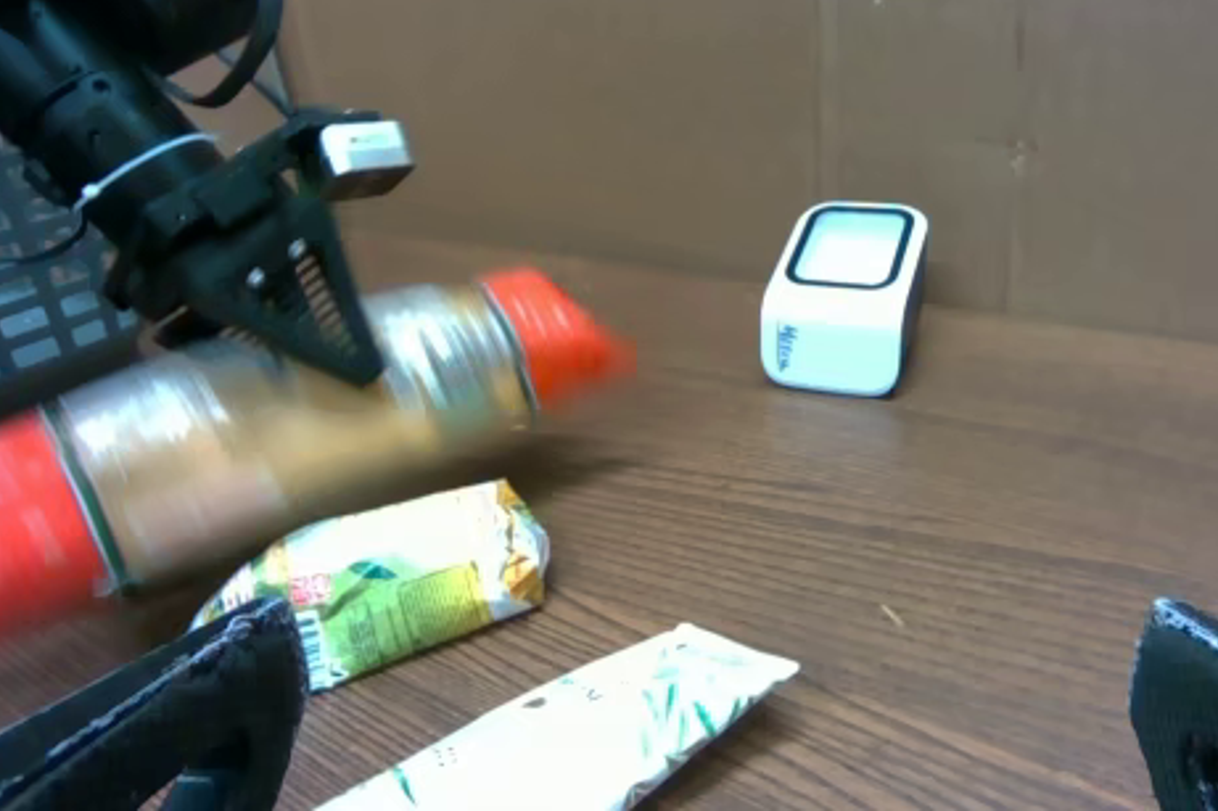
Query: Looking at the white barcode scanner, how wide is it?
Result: 0.09 m.
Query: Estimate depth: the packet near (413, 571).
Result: 0.35 m.
